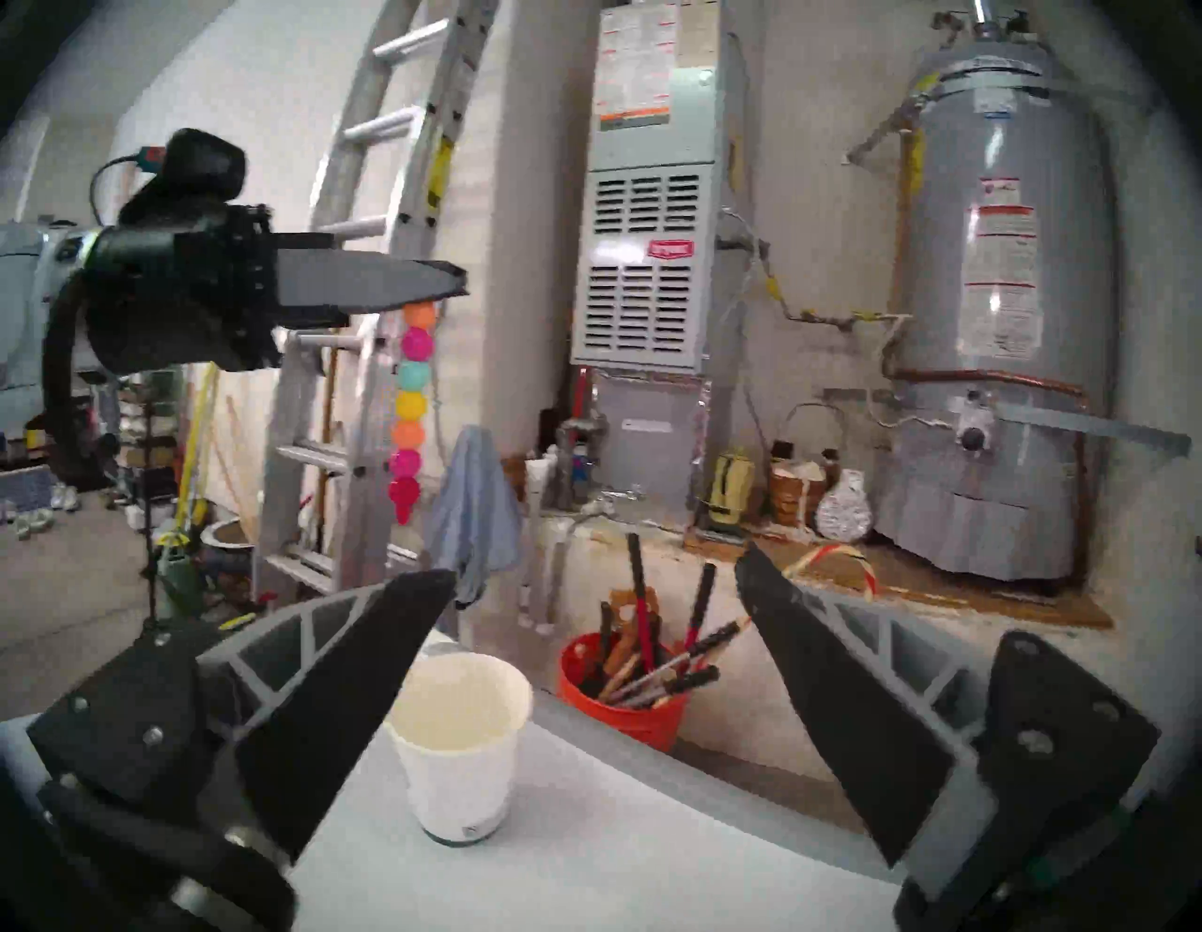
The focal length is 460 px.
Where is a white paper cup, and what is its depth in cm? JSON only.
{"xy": [461, 710], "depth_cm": 25.6}
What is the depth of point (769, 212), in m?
1.659
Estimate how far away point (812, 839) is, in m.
0.236
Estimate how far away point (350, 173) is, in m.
1.227
